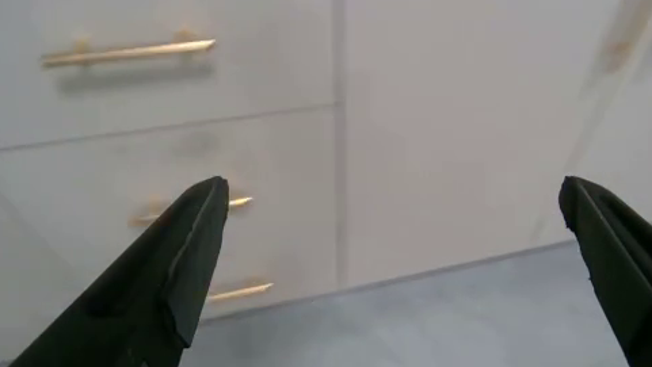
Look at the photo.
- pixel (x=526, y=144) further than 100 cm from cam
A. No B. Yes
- A
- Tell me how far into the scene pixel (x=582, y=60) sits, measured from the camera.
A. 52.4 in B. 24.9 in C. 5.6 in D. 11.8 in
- B
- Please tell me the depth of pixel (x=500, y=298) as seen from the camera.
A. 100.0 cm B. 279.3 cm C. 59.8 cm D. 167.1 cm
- A
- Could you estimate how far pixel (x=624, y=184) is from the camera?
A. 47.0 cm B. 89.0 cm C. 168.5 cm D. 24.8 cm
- B
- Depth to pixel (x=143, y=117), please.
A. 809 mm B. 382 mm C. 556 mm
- C
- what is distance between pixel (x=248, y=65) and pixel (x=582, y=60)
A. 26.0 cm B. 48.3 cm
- B
